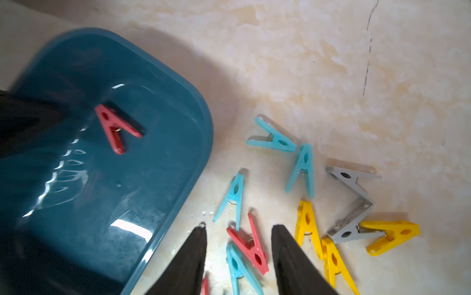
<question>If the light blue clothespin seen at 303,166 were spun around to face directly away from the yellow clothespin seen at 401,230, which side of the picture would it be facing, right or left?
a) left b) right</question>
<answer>a)</answer>
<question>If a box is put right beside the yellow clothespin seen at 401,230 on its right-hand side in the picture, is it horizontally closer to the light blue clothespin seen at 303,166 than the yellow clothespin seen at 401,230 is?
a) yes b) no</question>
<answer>b)</answer>
